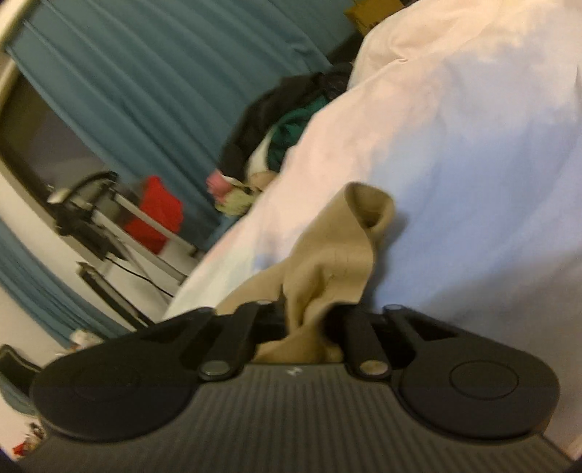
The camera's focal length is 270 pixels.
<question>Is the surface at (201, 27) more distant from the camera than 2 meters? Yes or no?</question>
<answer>no</answer>
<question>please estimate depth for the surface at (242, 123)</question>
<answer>about 0.922 meters</answer>
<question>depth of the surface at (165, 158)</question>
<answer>about 1.208 meters</answer>
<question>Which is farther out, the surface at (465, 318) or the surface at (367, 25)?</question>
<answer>the surface at (367, 25)</answer>
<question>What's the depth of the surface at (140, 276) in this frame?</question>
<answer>about 1.427 meters</answer>
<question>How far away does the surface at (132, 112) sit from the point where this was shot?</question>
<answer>about 1.107 meters</answer>
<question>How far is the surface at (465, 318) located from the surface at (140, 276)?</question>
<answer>about 1.700 meters</answer>
